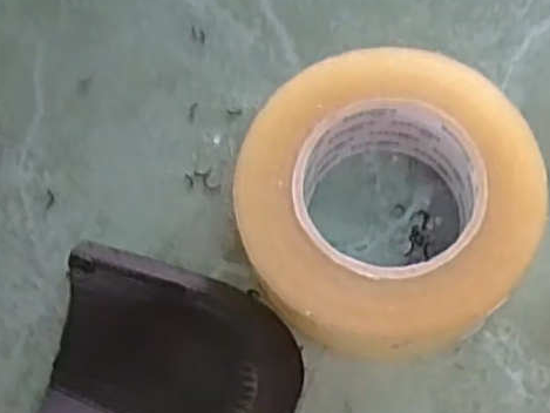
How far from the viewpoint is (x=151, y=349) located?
0.332 m

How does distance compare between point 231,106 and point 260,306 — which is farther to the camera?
point 231,106

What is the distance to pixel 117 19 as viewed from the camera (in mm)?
432

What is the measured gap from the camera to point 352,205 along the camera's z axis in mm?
380

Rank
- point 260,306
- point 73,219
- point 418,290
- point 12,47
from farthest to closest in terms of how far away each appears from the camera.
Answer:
1. point 12,47
2. point 73,219
3. point 260,306
4. point 418,290

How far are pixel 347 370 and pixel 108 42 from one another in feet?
0.716

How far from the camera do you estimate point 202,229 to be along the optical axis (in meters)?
0.384

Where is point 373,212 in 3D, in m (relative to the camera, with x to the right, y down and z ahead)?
(0.048, 0.003, 0.378)

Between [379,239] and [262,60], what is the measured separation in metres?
0.118

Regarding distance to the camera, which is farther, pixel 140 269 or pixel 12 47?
pixel 12 47

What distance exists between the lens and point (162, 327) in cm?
33.4

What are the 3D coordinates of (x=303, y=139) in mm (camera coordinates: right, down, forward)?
(12, -29, 340)

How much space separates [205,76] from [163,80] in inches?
0.89

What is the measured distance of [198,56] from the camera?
41.9 centimetres

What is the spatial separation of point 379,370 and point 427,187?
9.4 centimetres

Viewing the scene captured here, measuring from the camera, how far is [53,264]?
37.8cm

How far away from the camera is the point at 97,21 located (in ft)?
1.419

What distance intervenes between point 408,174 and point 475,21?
9.5cm

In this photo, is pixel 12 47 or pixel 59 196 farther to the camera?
pixel 12 47

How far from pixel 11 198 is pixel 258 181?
0.141 meters

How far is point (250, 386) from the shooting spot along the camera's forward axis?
13.14 inches

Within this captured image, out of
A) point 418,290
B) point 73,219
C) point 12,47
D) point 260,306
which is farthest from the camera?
point 12,47

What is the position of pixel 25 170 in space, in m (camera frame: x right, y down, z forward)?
(-0.127, -0.018, 0.402)
